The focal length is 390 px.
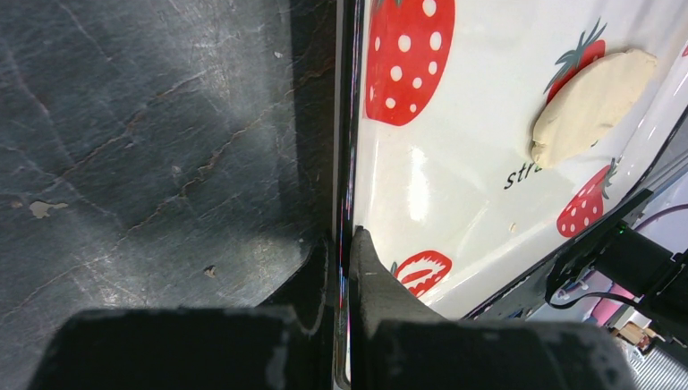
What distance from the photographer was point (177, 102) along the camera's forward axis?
0.296ft

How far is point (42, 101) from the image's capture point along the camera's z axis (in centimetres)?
7.5

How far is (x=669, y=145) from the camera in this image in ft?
1.343

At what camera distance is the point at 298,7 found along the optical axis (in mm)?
94

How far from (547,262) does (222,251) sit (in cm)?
33.1

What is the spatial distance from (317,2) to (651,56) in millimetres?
241

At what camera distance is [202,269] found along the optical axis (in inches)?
4.90

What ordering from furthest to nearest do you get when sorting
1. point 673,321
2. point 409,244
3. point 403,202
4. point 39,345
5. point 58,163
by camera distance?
point 673,321
point 409,244
point 403,202
point 39,345
point 58,163

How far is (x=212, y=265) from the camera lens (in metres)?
0.126

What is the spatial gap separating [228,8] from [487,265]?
0.807ft

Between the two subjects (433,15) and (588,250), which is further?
(588,250)

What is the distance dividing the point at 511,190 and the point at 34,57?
0.223 meters

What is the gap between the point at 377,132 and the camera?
133 millimetres

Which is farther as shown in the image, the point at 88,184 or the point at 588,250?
the point at 588,250

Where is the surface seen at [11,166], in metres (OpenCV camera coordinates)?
(-0.067, -0.006, 0.078)

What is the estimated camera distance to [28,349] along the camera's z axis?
0.104m

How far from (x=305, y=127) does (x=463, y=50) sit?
0.212ft

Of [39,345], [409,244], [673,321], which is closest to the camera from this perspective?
[39,345]

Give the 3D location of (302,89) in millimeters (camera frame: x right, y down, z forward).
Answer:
(-11, -30, 108)

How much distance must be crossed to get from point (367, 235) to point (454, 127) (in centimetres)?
6.1

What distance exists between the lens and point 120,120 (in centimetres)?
8.5

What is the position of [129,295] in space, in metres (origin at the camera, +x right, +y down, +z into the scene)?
(-0.063, 0.029, 0.113)
